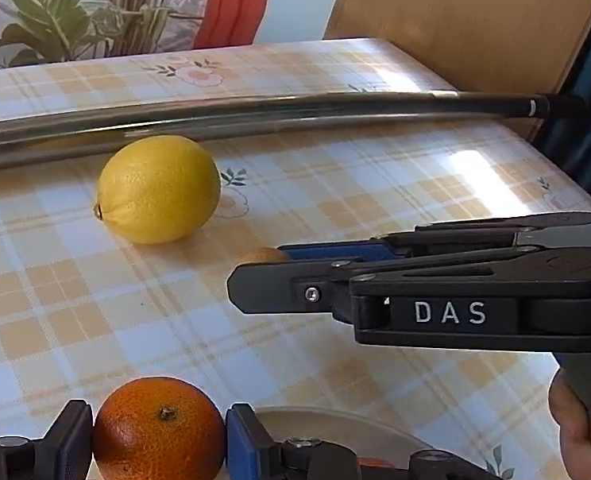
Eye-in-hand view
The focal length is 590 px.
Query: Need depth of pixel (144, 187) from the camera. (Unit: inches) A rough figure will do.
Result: 11 inches
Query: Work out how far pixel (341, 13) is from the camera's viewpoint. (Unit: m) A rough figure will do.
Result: 0.73 meters
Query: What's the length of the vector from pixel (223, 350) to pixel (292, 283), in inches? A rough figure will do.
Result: 3 inches
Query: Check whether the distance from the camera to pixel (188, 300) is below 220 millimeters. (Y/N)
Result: N
